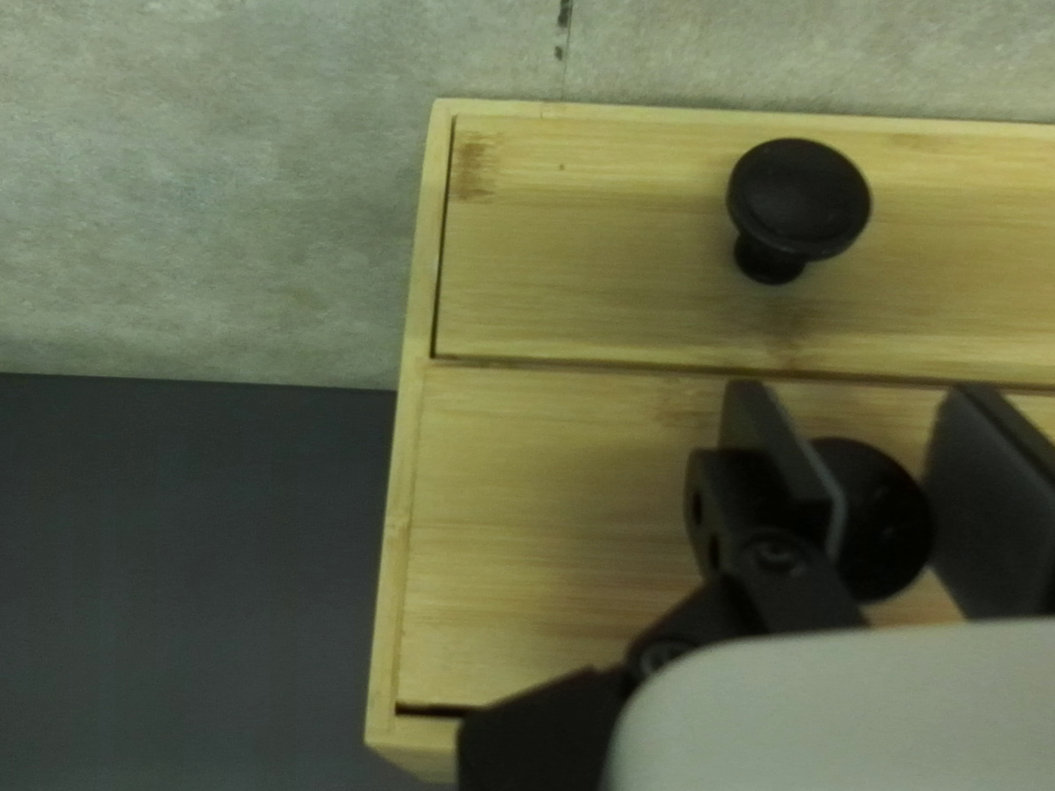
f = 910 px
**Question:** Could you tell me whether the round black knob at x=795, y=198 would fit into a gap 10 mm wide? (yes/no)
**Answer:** no

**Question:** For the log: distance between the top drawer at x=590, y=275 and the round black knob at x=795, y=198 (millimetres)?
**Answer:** around 46 mm

